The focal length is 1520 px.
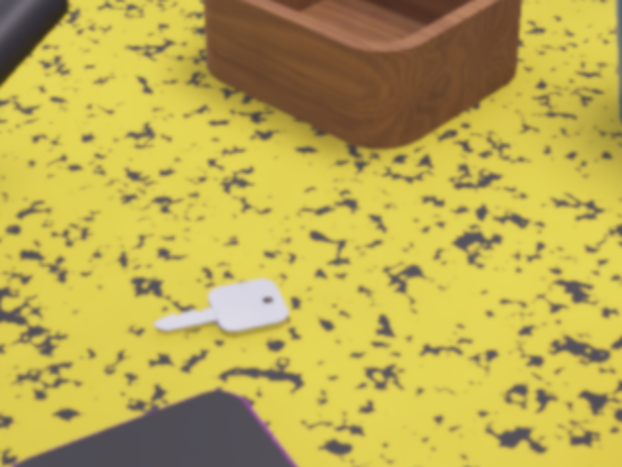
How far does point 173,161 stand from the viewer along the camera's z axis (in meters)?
0.562

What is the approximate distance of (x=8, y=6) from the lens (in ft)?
1.670

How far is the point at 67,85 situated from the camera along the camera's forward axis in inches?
23.90

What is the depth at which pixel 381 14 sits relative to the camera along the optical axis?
64.7 cm

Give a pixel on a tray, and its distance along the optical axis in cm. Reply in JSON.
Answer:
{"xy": [369, 0], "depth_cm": 65.7}

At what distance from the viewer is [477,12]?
22.32 inches
